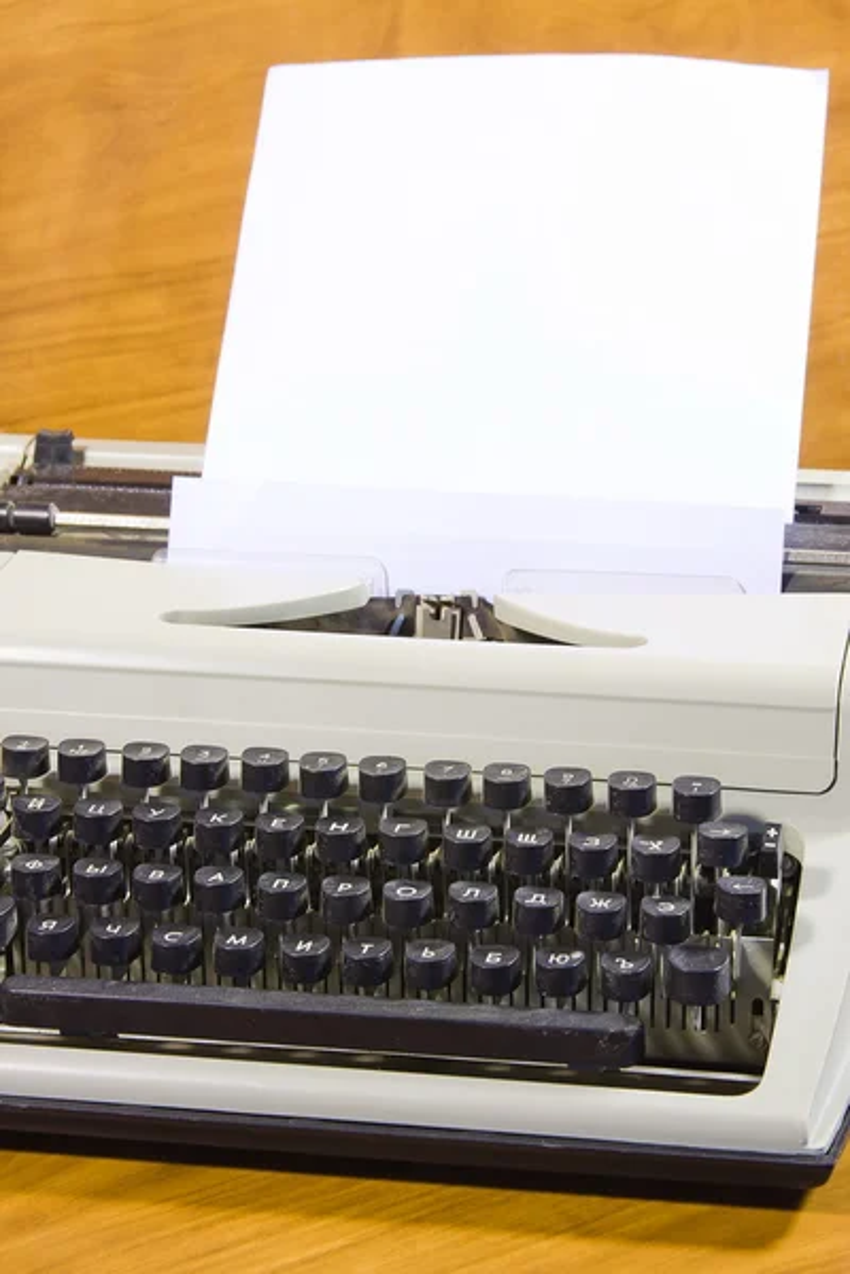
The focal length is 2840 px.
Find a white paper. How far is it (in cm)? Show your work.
Position in the image: (528, 281)
Endpoints: (230, 306), (812, 255)
Apparent span = sqrt((812 - 230)**2 + (306 - 255)**2) = 584 px
Actual span ~ 21.0 cm
Distance from the camera = focal length * actual span / apparent span = 2840 * 21.0 / 584 = 102.1 cm
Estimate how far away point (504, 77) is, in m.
1.044
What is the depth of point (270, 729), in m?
0.864
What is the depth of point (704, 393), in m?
0.995
